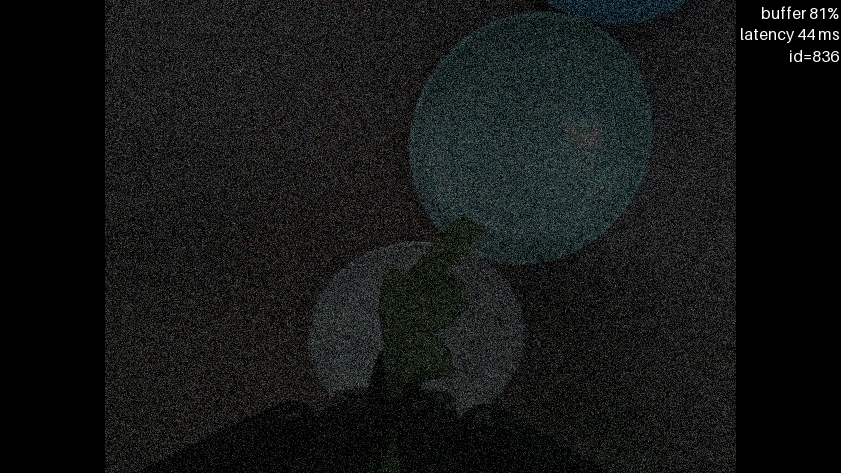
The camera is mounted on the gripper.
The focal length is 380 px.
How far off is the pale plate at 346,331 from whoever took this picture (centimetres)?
35.7 cm.
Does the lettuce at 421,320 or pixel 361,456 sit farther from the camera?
The lettuce at 421,320.
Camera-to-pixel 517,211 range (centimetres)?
33.4 cm.
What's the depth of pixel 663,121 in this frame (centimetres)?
32.2 cm.
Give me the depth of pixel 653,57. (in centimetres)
30.6 cm.
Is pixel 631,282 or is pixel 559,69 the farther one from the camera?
Pixel 631,282.
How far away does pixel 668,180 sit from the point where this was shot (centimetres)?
33.7 cm.
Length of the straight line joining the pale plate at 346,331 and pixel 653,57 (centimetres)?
35.1 cm.
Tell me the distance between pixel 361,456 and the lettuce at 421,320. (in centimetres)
5.3 cm.
